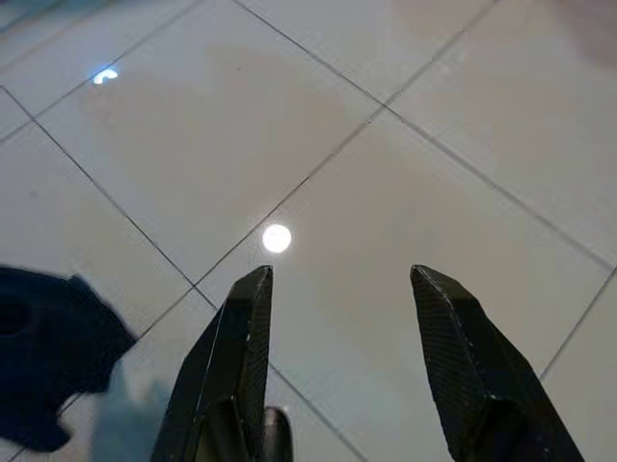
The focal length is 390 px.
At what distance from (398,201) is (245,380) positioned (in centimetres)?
81.9

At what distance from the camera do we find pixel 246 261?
82.4cm

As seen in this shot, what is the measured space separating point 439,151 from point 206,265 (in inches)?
22.63

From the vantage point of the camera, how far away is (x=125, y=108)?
992 mm

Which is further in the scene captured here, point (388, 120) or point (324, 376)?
point (388, 120)

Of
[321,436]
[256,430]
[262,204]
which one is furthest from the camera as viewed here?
[262,204]

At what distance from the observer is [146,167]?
3.034 ft

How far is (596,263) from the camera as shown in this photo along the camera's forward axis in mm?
818

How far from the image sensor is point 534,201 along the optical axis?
0.859 meters

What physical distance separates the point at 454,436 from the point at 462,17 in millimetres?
1201

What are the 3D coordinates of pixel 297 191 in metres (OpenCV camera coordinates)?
(-0.021, -0.084, 0.882)

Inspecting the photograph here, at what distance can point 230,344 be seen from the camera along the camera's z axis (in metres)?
0.078

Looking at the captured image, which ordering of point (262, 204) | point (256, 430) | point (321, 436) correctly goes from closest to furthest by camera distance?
point (256, 430)
point (321, 436)
point (262, 204)

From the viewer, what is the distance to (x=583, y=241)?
833 mm

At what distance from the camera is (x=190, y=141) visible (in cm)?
94.4

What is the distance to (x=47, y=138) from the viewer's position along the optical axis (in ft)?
3.191

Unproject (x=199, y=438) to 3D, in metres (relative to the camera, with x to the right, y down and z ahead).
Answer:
(-0.017, 0.033, 0.062)

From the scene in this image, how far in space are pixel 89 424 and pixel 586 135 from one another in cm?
119.1

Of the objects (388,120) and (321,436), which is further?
(388,120)

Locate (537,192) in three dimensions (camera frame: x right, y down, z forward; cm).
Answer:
(50.7, -7.9, 86.5)

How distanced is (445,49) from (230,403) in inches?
44.17

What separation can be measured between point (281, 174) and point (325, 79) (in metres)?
0.287
